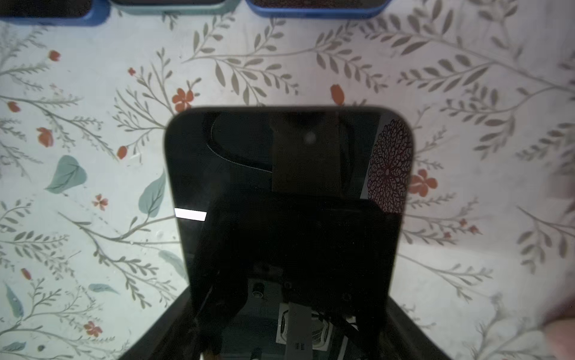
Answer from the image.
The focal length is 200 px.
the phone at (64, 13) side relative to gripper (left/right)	Left
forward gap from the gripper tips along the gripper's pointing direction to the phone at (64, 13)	66 millimetres
